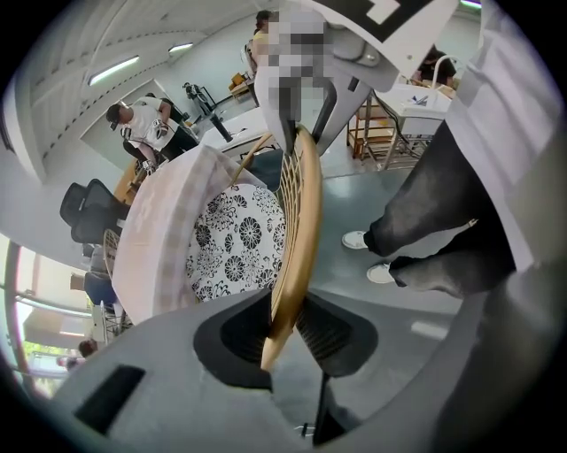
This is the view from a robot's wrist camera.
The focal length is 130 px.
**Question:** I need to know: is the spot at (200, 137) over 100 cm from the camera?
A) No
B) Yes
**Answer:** B

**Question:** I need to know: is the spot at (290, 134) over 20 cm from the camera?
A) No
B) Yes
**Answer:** A

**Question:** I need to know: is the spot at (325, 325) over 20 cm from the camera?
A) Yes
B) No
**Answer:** B

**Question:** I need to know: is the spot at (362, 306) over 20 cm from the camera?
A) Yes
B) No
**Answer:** B

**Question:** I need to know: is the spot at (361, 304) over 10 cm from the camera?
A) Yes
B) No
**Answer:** B

